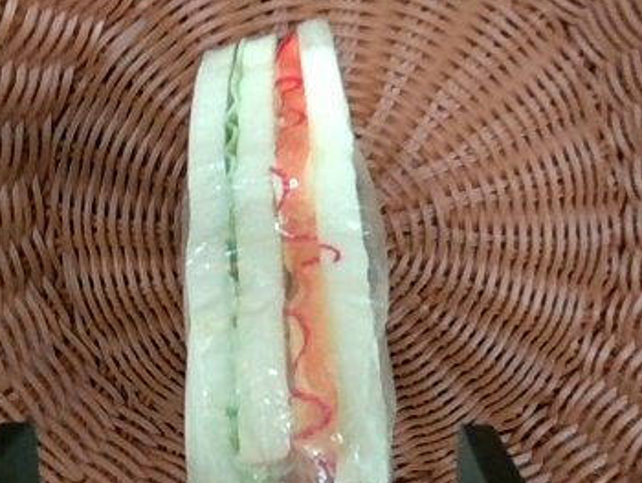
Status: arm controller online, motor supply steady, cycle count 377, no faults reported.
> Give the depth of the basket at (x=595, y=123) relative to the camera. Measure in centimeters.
Approximately 25.9cm.
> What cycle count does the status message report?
377 cycles
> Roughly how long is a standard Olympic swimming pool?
50 metres
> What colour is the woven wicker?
Reddish brown
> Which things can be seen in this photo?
A plastic-wrapped sandwich, a woven wicker surface and two dark gripper tips are in view.
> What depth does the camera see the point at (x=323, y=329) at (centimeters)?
Approximately 18.3cm.
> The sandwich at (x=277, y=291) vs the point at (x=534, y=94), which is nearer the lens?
The sandwich at (x=277, y=291).
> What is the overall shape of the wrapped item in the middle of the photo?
It is long and narrow, tapering toward the top.
